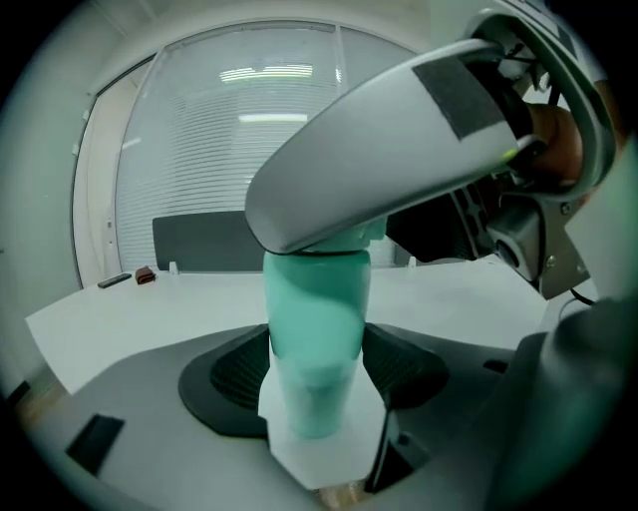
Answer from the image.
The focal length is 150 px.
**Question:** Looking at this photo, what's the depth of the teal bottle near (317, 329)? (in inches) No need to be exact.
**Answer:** I'd estimate 3 inches.

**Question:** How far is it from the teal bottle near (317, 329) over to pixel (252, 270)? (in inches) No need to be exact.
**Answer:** roughly 23 inches

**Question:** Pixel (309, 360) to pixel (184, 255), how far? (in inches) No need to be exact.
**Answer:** About 28 inches.

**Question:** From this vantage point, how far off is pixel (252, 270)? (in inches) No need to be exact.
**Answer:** 23 inches, roughly.

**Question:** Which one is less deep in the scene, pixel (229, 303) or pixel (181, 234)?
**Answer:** Pixel (229, 303) is closest.

